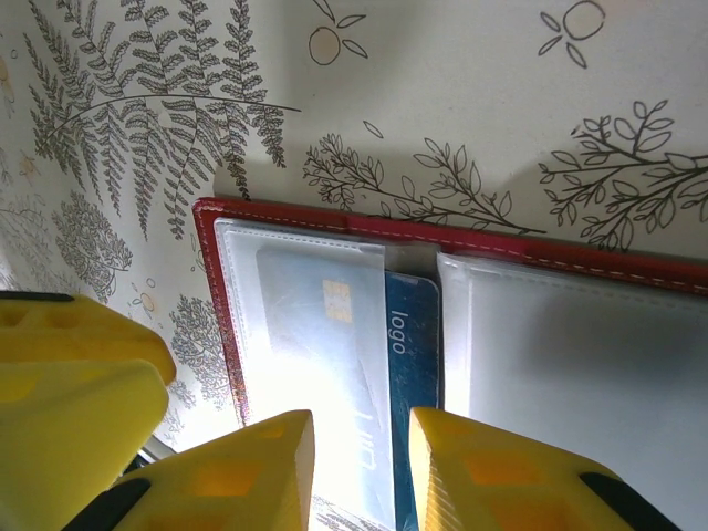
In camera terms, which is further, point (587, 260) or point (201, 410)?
point (201, 410)

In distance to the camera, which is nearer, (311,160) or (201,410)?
(311,160)

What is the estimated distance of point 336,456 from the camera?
0.147 m

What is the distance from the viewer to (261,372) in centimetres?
15.2

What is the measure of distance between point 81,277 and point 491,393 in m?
0.217

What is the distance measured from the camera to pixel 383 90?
0.300 feet

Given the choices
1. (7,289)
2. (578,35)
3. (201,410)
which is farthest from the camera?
(7,289)

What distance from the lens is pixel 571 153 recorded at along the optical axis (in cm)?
7.6

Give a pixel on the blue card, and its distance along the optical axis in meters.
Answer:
[412, 354], 0.106 meters

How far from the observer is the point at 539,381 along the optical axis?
0.303 ft

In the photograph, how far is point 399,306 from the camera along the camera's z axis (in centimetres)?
10.2

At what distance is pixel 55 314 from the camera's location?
0.121 m

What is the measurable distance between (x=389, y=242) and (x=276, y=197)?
39 mm

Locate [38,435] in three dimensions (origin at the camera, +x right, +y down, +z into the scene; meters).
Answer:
(-0.062, 0.033, 0.083)

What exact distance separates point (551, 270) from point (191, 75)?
109 millimetres

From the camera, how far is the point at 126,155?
0.157m

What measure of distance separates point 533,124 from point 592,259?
27mm

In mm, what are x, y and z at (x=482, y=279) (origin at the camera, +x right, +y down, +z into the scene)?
(26, 3, 90)
